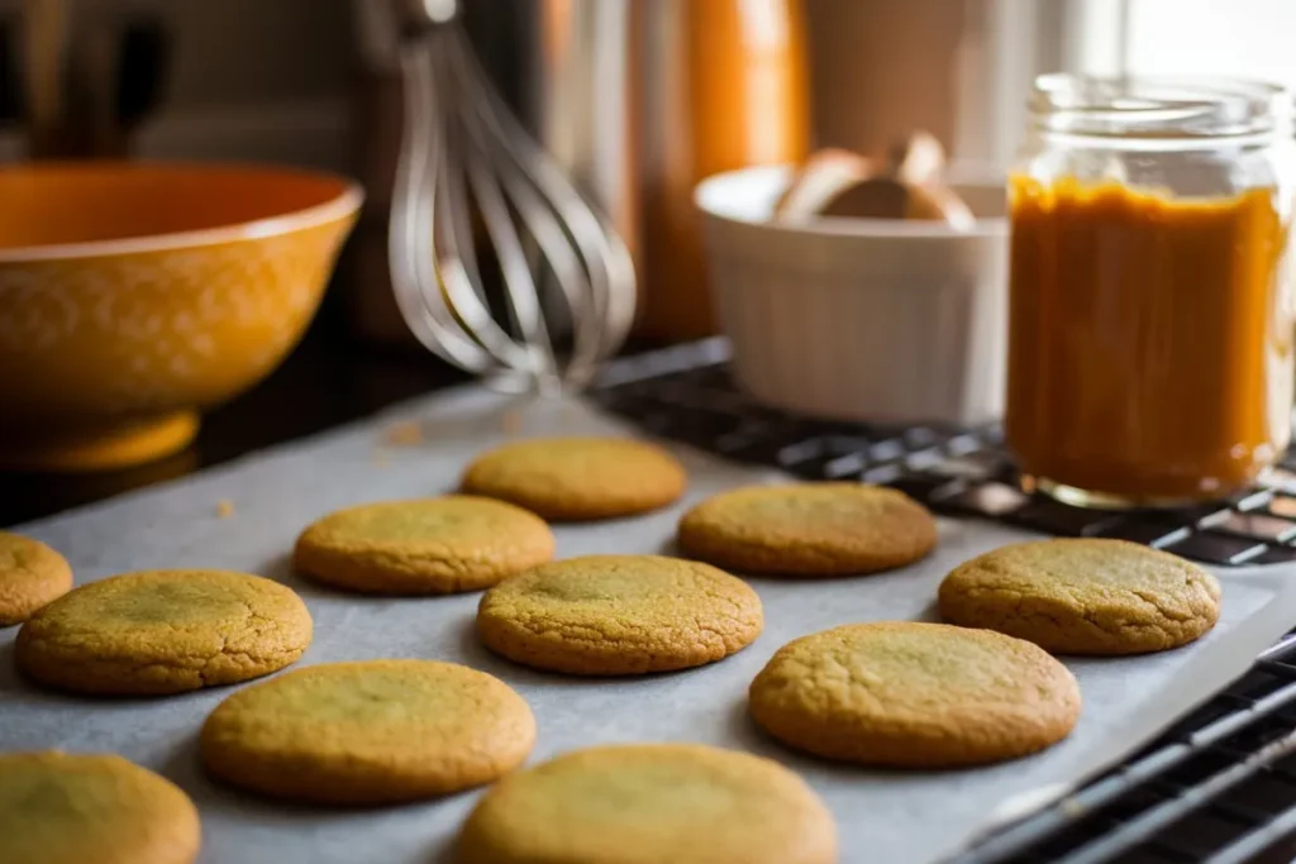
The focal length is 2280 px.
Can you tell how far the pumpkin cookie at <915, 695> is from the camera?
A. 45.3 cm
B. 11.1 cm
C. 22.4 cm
A
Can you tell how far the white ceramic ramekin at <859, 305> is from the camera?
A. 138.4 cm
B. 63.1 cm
B
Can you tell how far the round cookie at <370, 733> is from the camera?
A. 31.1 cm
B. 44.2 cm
B
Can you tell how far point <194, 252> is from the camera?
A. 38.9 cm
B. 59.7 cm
B
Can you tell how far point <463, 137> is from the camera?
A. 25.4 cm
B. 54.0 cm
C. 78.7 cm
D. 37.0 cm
C
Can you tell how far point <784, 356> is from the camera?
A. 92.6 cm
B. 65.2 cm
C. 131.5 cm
B
